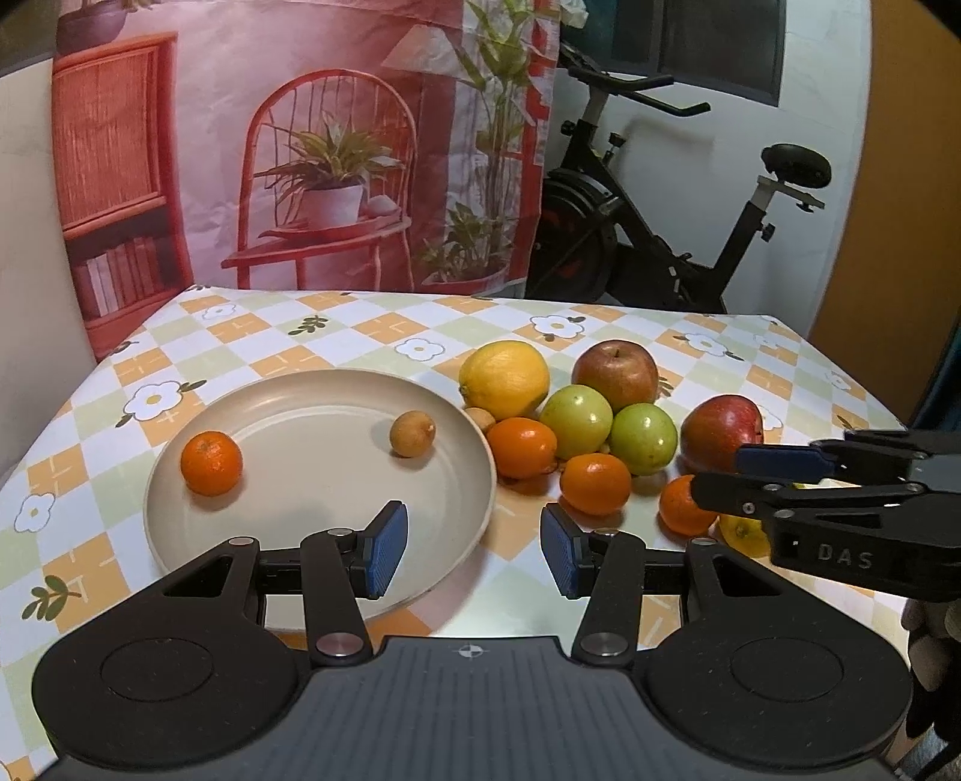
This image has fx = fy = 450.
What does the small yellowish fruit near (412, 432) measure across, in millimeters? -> 26 millimeters
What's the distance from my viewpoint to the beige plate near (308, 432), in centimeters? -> 27.7 centimeters
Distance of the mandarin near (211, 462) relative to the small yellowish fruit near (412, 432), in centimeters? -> 11.7 centimeters
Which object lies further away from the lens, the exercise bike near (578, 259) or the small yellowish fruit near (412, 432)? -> The exercise bike
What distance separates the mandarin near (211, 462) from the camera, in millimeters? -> 214 millimeters
